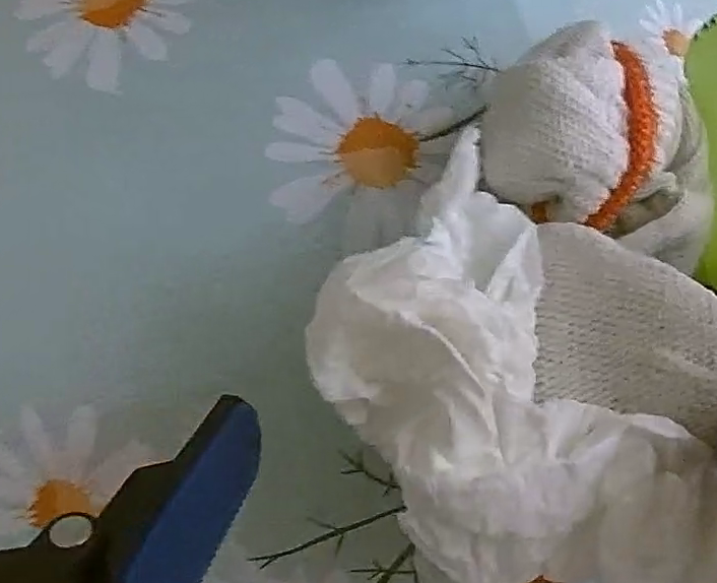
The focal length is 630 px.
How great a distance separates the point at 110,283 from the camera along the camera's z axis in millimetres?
157

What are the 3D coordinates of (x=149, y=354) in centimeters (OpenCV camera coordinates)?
(-5.4, 1.7, 15.6)

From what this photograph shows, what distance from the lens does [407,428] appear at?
4.01 inches

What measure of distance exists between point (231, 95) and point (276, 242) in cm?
4.5

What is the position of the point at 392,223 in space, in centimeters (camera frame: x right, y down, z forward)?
(0.9, -1.9, 17.2)

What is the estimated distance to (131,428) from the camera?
0.498ft

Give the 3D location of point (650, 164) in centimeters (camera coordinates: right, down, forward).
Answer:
(7.0, -3.1, 13.8)

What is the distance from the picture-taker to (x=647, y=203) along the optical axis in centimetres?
14.5

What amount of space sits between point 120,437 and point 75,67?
4.10 inches

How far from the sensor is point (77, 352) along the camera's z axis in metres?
0.153

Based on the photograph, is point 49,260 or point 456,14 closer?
point 49,260

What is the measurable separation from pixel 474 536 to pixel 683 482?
3.8 cm

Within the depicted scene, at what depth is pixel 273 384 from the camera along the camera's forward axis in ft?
0.525

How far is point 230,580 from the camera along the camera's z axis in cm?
14.9

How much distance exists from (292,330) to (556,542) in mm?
88

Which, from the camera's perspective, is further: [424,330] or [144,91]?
[144,91]

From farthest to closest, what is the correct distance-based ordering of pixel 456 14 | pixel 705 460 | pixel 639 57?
1. pixel 456 14
2. pixel 639 57
3. pixel 705 460

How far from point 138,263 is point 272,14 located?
0.084 metres

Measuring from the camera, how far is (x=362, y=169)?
174 millimetres

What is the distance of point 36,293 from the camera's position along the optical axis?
0.153 meters

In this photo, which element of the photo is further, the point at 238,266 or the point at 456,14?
the point at 456,14

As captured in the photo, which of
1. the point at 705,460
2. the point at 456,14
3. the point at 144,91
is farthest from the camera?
the point at 456,14

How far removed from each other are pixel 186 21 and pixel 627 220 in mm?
139
